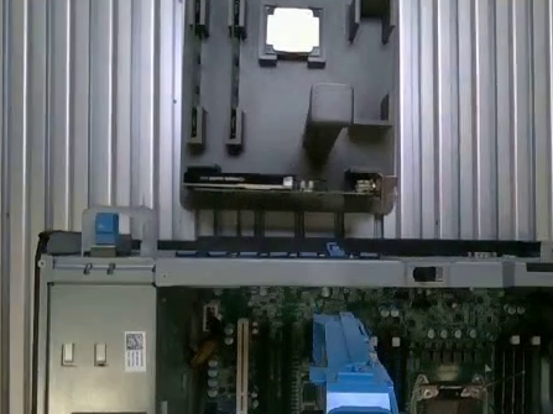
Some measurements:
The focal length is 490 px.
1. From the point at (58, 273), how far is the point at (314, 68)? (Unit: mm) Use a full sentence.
The direct distance between the point at (58, 273) and the point at (314, 68) works out to 301 mm.
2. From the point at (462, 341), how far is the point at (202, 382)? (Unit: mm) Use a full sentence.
The direct distance between the point at (462, 341) and the point at (202, 382) works out to 248 mm.
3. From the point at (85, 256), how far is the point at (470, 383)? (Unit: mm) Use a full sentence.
The direct distance between the point at (85, 256) and the point at (470, 383) works out to 359 mm.
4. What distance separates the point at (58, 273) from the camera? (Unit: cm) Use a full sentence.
The distance between the lens and the point at (58, 273) is 30.8 cm.
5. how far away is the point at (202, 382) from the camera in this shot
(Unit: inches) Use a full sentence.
Relative to the camera, the point at (202, 382) sits at a depth of 17.3 in.
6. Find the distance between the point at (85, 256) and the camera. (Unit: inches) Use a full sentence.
Measured from the camera, the point at (85, 256) is 12.5 in away.
